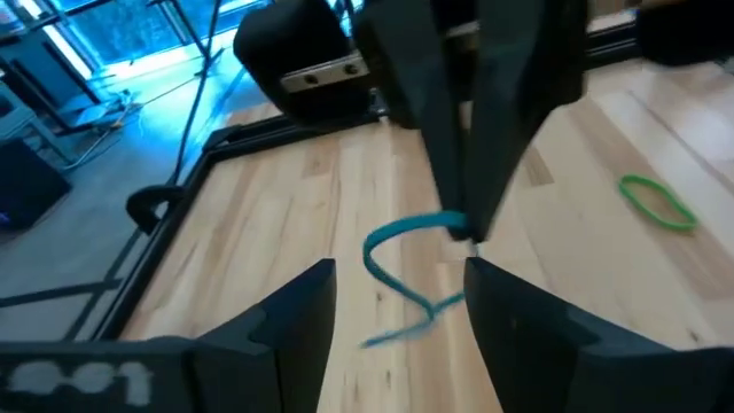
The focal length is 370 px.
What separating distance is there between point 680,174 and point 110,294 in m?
2.290

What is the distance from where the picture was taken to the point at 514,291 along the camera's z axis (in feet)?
0.268

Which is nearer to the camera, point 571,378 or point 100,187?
point 571,378

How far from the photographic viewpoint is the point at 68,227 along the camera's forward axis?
2.541 m

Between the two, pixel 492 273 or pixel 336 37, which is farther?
pixel 336 37

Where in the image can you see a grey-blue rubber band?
(401, 247)

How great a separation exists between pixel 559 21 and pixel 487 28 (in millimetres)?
21

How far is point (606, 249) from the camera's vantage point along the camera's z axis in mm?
315

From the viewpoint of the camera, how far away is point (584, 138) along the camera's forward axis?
1.381ft

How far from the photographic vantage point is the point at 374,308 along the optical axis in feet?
1.118

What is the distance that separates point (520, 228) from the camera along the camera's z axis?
0.356 metres

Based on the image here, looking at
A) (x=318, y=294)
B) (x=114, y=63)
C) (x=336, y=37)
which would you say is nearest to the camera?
(x=318, y=294)

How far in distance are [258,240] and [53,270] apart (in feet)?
8.237

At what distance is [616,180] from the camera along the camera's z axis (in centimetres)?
36.4

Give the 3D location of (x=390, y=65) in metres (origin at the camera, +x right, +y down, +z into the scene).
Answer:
(0.007, -0.048, 0.123)

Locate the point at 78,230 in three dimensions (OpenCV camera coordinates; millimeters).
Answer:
(-1967, 134, 2485)

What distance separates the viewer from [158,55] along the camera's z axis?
4345 mm

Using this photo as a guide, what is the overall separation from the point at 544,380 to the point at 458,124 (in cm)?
7.2
